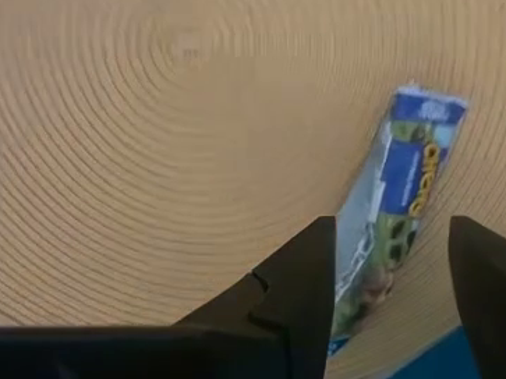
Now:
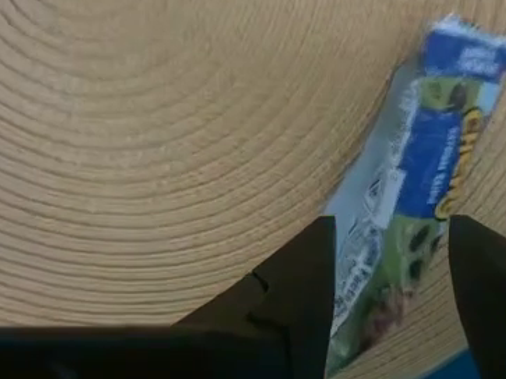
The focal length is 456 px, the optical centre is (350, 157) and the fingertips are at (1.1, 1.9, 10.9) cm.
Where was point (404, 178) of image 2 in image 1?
[384, 187]
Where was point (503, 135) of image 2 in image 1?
[463, 163]
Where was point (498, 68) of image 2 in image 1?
[449, 116]
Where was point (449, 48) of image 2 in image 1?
[412, 102]
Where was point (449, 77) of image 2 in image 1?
[413, 121]
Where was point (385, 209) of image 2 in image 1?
[373, 209]
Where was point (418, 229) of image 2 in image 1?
[396, 222]
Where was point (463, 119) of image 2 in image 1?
[424, 148]
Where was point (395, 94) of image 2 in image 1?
[379, 134]
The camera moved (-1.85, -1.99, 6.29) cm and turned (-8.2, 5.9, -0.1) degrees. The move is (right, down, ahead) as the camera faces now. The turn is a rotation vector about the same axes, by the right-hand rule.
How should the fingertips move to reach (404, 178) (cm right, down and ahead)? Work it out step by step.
In image 1: (384, 187)
Lens distortion: small
Corrected for the turn = (384, 187) rotated by (8.2, -5.9, 0.1) degrees = (337, 122)
Disparity in x = 337 - 404 = -67 px
Pixels from centre = 337 - 350 = -13 px
Depth = (focal length × move right - pixels from centre × move ahead) / disparity = (456 × (-1.85) - (-13) × 6.29) / (-67) = (-843.6 - (-81.77)) / (-67) = -761.83 / (-67) = 11.4 cm
Right of the camera = (x - centre x) × depth / focal length = (404 - 350) × 11.4 / 456 = 1.4 cm
Down from the camera = (y - centre y) × depth / focal length = (178 - 157) × 11.4 / 456 = 0.5 cm
Offset = (right, down, depth) - fingertips = (1.4, 0.5, 11.4) - (1.1, 1.9, 10.9) = (0.3, -1.4, 0.5) cm
Between the fingers? maybe
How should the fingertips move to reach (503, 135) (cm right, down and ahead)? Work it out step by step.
In image 1: (463, 163)
Lens distortion: small
Corrected for the turn = (463, 163) rotated by (8.2, -5.9, 0.1) degrees = (415, 98)
Disparity in x = 415 - 503 = -88 px
Pixels from centre = 415 - 350 = 65 px
Depth = (focal length × move right - pixels from centre × move ahead) / disparity = (456 × (-1.85) - 65 × 6.29) / (-88) = (-843.6 - 408.85) / (-88) = -1252.45 / (-88) = 14.2 cm
Right of the camera = (x - centre x) × depth / focal length = (503 - 350) × 14.2 / 456 = 4.8 cm
Down from the camera = (y - centre y) × depth / focal length = (135 - 157) × 14.2 / 456 = -0.7 cm
Offset = (right, down, depth) - fingertips = (4.8, -0.7, 14.2) - (1.1, 1.9, 10.9) = (3.7, -2.6, 3.3) cm
Between the fingers? no
